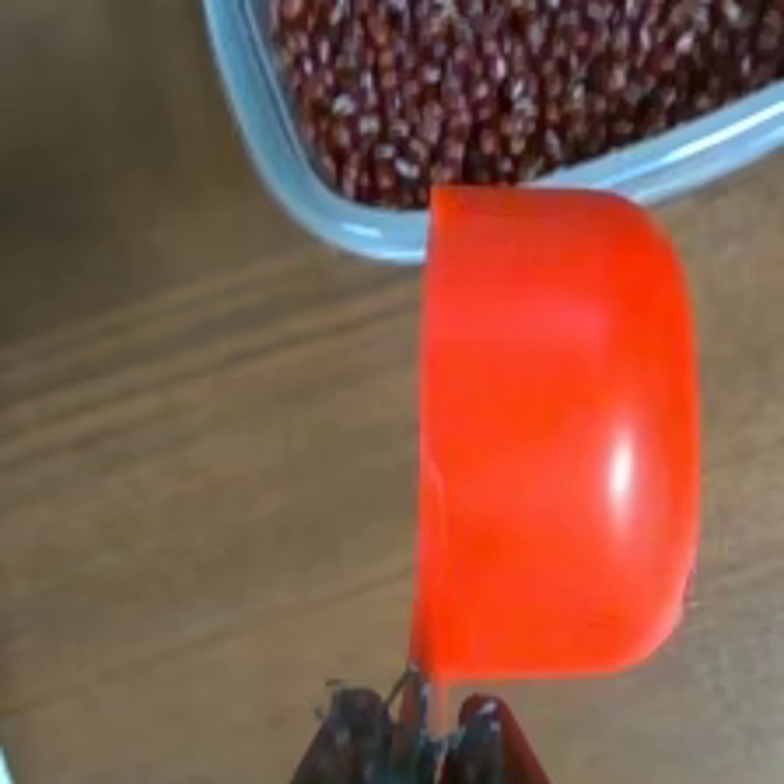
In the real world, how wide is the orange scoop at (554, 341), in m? Something like 0.023 m.
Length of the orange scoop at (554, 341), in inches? Probably 1.7 in.
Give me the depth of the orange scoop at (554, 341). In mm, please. Maybe 95 mm.
